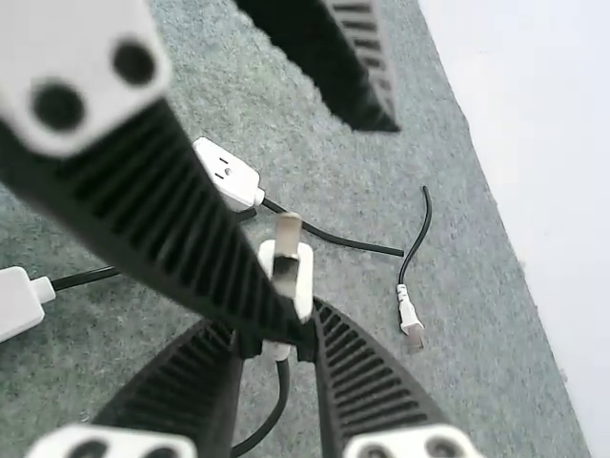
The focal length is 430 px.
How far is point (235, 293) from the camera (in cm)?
7.7
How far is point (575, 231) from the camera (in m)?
0.45
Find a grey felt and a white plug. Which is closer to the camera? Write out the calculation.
Grey felt: at (486, 366), depth ~ 38.8 cm
White plug: at (233, 176), depth ~ 27.6 cm
Compare the depths: 27.6 < 38.8
Closer to the camera: white plug
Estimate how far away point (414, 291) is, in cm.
36.7
